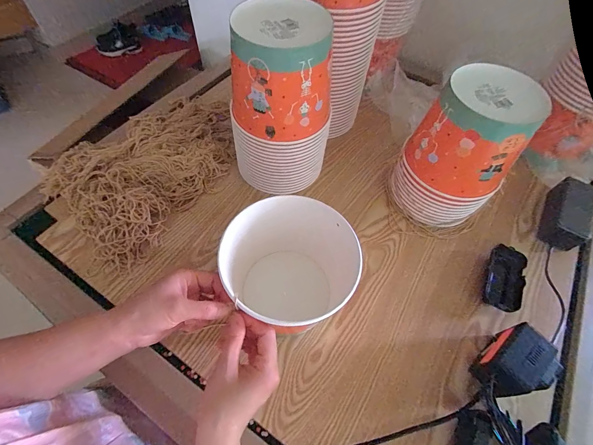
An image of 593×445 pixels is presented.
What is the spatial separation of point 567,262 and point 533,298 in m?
0.10

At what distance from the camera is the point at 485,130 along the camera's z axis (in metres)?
0.39

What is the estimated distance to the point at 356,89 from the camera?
1.970ft

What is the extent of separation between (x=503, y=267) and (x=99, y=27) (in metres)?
2.72

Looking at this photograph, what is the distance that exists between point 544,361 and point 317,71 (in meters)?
0.45

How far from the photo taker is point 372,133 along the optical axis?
661 millimetres

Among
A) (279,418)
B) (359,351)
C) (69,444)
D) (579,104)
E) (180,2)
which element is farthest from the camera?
(180,2)

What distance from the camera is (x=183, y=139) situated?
0.57m

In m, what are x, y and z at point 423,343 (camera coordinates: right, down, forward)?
(0.182, 0.175, 0.438)

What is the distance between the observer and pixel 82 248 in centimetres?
48.4

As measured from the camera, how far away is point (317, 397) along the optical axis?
1.291 ft

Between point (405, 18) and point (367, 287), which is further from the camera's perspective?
point (405, 18)

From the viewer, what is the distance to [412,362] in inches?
16.73

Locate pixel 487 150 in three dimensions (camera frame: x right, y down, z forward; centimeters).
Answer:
(25.6, -9.7, 40.7)

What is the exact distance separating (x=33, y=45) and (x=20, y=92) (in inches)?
17.95

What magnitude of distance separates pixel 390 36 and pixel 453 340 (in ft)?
1.87

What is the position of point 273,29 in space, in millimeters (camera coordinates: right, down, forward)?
(-30, -245, 387)

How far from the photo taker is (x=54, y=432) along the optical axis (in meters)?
0.29

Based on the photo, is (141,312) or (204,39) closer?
(141,312)

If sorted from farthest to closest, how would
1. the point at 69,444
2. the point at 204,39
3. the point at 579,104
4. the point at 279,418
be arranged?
the point at 204,39, the point at 579,104, the point at 279,418, the point at 69,444

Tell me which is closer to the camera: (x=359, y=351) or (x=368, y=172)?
(x=359, y=351)

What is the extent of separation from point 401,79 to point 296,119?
34.8 cm

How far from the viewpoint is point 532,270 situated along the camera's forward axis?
51.1 cm
